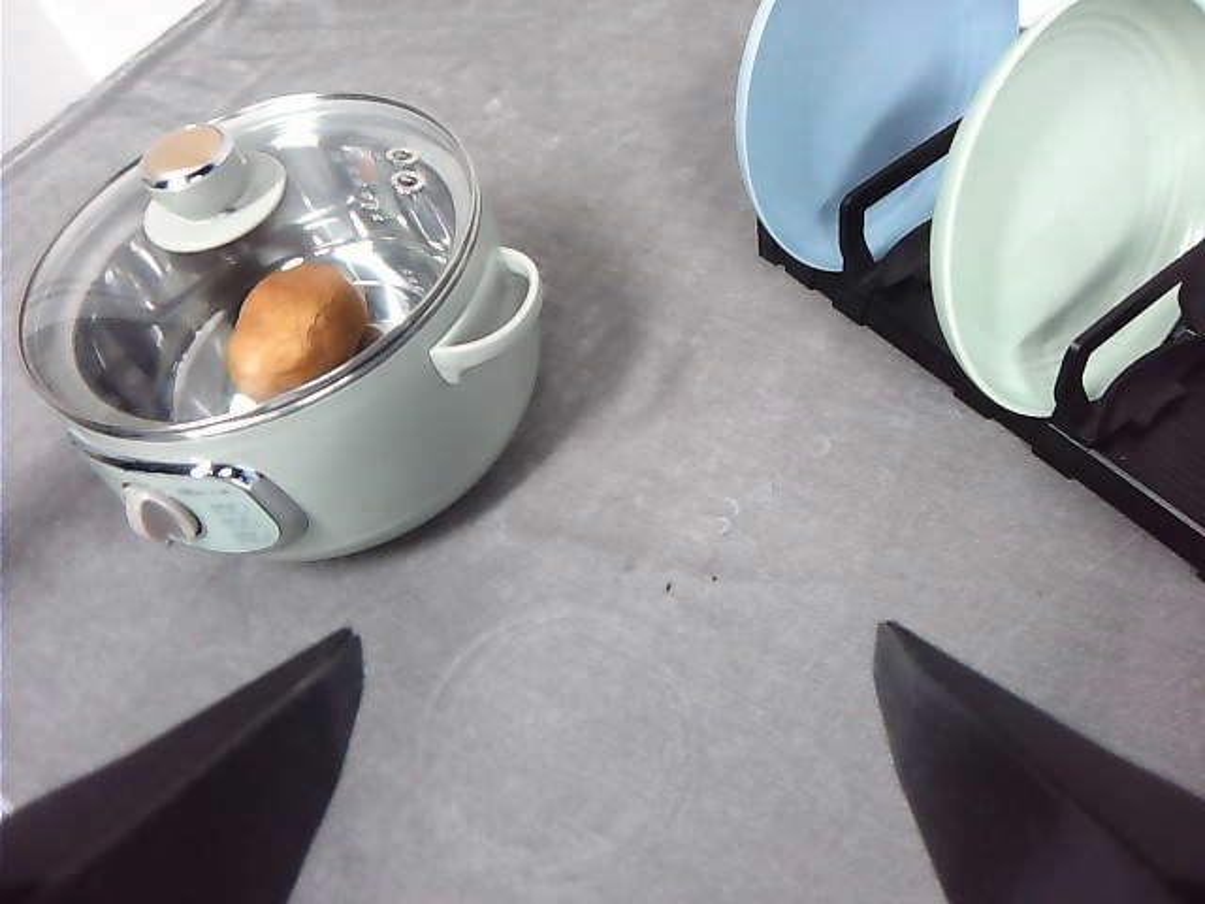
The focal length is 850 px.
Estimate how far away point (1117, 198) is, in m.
0.44
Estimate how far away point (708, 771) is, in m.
0.38
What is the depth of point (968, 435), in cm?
46.3
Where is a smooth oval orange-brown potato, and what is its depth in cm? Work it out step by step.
Pixel: (304, 321)
Endpoints: (226, 359), (358, 293)
Span in the image = √((358 - 226)² + (359 - 293)²) = 148 px
Physical span ≈ 7.9 cm
Depth = focal length · physical span / span in the image = 850 · 7.9 / 148 = 45.4 cm
